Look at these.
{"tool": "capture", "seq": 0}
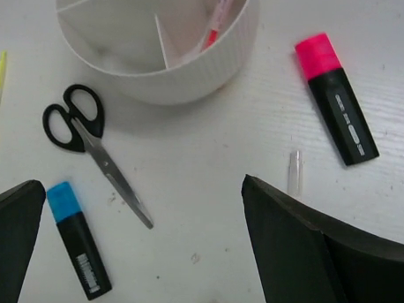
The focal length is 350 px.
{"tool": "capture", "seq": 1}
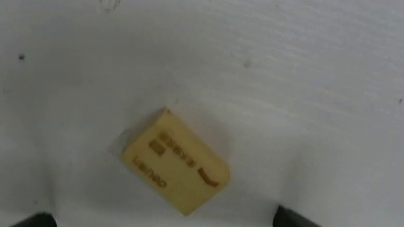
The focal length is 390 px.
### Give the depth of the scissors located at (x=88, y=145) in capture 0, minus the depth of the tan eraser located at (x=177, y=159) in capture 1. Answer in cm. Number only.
20.1

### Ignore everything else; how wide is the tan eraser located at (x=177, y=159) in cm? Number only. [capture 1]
2.3

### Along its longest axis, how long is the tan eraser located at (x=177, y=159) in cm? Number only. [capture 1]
3.4

